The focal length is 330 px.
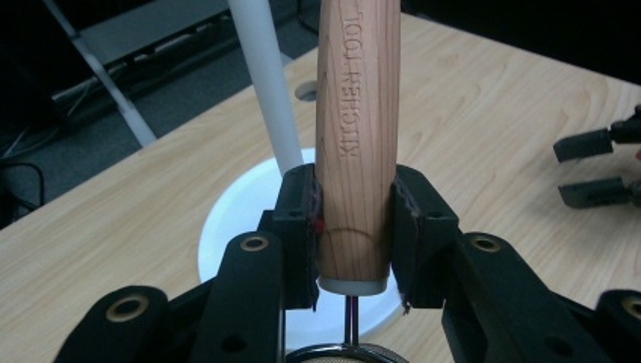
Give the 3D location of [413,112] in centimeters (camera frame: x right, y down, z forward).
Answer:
(11.4, -8.3, 39.6)

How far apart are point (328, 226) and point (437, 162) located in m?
0.277

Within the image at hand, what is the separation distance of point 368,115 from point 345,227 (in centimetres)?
3.2

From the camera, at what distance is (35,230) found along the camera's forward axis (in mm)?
354

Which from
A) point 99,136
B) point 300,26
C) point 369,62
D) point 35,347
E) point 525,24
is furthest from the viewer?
point 300,26

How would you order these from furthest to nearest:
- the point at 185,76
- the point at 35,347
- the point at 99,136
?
1. the point at 185,76
2. the point at 99,136
3. the point at 35,347

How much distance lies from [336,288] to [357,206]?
0.024 meters

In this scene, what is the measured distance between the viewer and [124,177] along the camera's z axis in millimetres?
389

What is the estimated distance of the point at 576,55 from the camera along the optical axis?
110.9 cm

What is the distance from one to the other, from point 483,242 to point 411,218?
0.016 metres

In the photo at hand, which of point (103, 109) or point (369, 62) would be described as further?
point (103, 109)

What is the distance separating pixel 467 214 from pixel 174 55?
1880 mm

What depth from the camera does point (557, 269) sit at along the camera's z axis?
257 millimetres

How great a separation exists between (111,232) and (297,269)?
0.340 m

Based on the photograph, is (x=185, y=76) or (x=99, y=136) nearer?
(x=99, y=136)

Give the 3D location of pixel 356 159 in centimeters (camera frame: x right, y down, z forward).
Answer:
(1.0, -0.6, 9.2)

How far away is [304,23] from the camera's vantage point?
6.104 feet

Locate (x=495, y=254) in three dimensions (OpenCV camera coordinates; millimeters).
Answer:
(37, 15, 68)

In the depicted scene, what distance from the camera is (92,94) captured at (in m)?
1.609

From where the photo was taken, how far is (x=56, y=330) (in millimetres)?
280

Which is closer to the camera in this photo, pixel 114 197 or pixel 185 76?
pixel 114 197

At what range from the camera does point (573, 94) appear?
1.243 ft

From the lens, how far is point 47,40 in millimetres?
1419
